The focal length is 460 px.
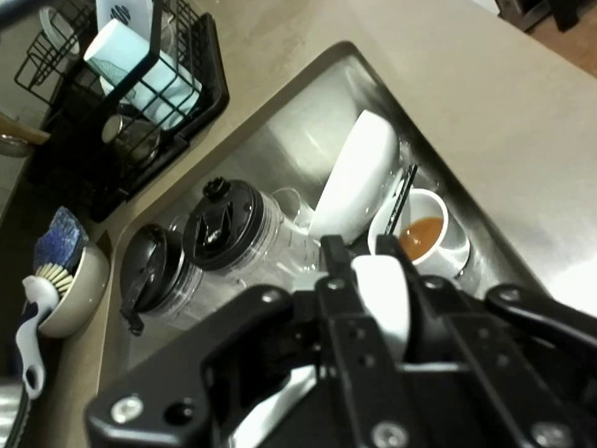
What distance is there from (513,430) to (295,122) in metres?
0.506

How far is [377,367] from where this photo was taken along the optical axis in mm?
87

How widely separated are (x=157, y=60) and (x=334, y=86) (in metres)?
0.208

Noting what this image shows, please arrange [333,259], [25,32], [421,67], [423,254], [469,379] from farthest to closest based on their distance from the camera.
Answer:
[25,32], [423,254], [421,67], [333,259], [469,379]

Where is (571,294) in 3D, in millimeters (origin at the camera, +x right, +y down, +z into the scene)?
(132, 34, 226)

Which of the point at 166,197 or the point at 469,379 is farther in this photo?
the point at 166,197

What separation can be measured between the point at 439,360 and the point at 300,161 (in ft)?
1.626

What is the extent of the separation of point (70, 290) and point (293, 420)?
1.681ft

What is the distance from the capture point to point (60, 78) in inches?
31.65

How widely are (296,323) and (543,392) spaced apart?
0.060 meters

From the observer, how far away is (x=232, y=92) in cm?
60.8

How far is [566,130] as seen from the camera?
27.1cm

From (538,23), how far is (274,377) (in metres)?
1.835

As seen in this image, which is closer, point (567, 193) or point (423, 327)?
point (423, 327)

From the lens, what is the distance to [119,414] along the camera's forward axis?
82 millimetres

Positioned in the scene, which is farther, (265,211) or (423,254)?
(423,254)

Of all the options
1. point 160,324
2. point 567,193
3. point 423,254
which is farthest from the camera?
point 160,324

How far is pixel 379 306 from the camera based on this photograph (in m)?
0.131

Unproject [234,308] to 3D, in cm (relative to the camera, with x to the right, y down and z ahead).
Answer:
(-1.6, 2.2, 11.7)

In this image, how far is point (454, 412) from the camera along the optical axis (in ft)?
0.283

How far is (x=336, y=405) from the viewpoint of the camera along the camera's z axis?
85mm

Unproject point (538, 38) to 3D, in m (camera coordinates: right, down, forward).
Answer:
(0.807, -0.627, 1.577)

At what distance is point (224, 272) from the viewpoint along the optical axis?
0.422m
